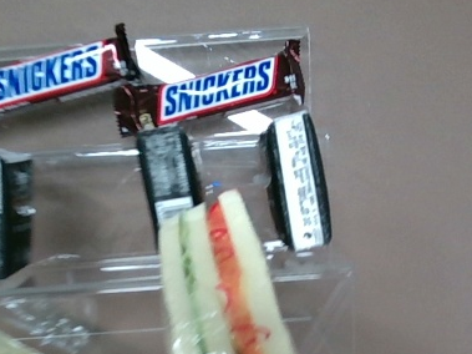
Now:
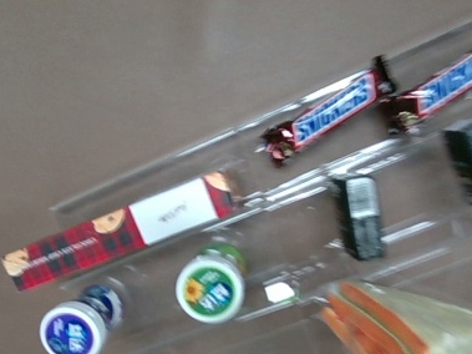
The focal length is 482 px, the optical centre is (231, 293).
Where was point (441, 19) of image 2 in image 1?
[232, 19]
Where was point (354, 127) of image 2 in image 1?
[97, 115]
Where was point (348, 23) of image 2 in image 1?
out of view
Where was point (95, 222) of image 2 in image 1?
out of view
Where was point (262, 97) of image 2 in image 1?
out of view
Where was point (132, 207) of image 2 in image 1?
out of view
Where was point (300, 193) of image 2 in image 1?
hidden
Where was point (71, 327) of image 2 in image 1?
out of view
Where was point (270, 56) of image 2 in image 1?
out of view
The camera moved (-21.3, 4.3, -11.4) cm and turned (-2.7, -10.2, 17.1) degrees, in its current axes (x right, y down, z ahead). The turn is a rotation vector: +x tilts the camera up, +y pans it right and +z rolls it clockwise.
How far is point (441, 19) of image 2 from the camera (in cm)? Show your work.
Same point in image 1: (232, 19)
Lens distortion: small
With the camera's turn undone = (232, 19) rotated by (2.7, 10.2, -17.1) degrees = (231, -13)
Disparity in x = 231 - 441 = -210 px
Pixels from centre = 231 - 231 = 0 px
Depth = (focal length * move right - pixels from centre * move ahead) / disparity = (482 * (-21.3) - 0 * (-11.4)) / (-210) = (-10266.6 - 0) / (-210) = -10266.6 / (-210) = 48.9 cm
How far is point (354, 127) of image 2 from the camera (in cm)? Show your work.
Same point in image 1: (97, 115)
Lens distortion: small
With the camera's turn undone = (97, 115) rotated by (2.7, 10.2, -17.1) degrees = (135, 131)
Disparity in x = 135 - 354 = -219 px
Pixels from centre = 135 - 231 = -96 px
Depth = (focal length * move right - pixels from centre * move ahead) / disparity = (482 * (-21.3) - (-96) * (-11.4)) / (-219) = (-10266.6 - 1094.4) / (-219) = -11361 / (-219) = 51.9 cm
